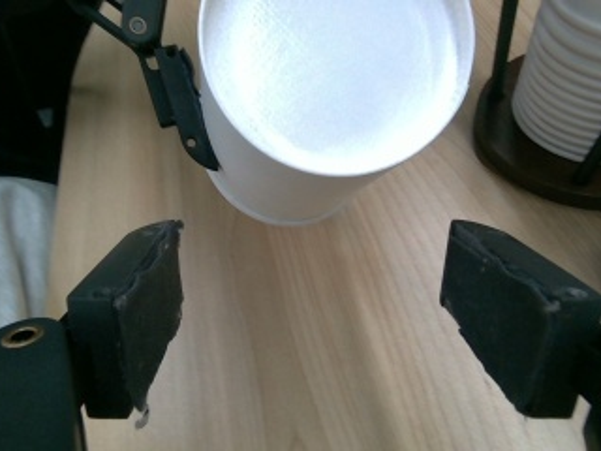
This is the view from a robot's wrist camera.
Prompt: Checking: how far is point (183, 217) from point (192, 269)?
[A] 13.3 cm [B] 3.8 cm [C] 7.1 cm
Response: [B] 3.8 cm

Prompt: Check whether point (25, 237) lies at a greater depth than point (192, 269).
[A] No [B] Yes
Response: [B] Yes

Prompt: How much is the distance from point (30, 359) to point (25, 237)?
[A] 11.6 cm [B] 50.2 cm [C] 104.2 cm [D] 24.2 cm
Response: [D] 24.2 cm

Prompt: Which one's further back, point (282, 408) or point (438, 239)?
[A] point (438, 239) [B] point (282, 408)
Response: [A] point (438, 239)

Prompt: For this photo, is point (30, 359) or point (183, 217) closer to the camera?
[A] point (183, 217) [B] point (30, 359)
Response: [B] point (30, 359)

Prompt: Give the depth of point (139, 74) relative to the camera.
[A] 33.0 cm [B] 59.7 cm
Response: [A] 33.0 cm

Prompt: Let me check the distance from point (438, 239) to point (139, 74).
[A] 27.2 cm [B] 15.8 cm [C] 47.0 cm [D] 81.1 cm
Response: [A] 27.2 cm

